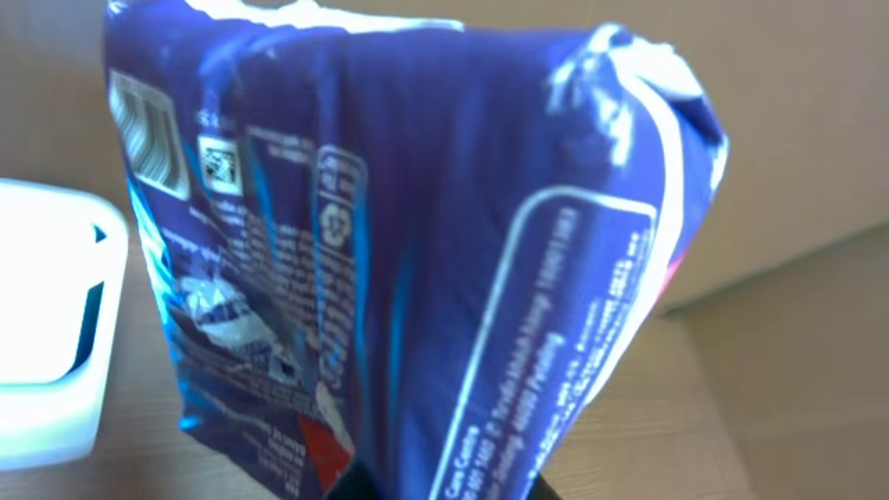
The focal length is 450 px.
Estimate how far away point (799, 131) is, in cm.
37.5
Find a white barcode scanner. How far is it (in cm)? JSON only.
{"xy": [63, 227], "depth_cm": 22.9}
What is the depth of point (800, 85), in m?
0.337
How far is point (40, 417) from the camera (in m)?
0.214
